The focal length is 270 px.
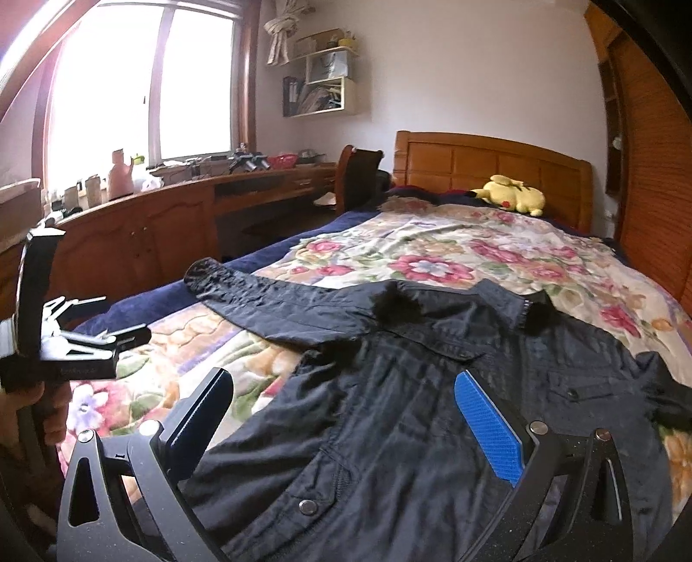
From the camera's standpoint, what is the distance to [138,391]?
253 millimetres

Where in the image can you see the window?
(143, 82)

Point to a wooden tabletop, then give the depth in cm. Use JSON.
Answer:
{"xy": [242, 177], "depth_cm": 114.8}

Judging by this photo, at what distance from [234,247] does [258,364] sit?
1.160m

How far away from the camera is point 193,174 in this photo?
3.923 feet

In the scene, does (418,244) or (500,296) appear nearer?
(500,296)

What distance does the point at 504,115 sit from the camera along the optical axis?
1.230 metres

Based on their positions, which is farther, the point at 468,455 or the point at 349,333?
the point at 349,333

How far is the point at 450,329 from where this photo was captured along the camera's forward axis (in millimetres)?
376

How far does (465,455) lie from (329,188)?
6.025 ft

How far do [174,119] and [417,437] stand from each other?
1801mm

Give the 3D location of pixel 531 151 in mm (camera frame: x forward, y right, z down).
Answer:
(1207, 1202, -910)

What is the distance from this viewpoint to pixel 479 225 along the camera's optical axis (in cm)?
109.0

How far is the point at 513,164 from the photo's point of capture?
1.293 metres

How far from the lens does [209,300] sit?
1.535ft

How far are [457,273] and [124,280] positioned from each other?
1.090 m

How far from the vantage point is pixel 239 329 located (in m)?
0.400

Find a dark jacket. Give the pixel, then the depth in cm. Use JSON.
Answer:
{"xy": [433, 389], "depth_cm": 27.5}

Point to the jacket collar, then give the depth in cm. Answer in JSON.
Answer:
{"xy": [502, 300], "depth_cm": 41.0}

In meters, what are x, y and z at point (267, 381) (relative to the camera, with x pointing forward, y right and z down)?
(0.303, -0.091, 0.106)

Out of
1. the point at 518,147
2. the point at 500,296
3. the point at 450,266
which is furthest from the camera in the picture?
the point at 518,147

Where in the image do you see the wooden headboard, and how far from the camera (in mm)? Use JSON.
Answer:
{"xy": [461, 160], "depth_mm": 1445}

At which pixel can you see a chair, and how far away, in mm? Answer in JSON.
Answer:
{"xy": [359, 177], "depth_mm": 1264}
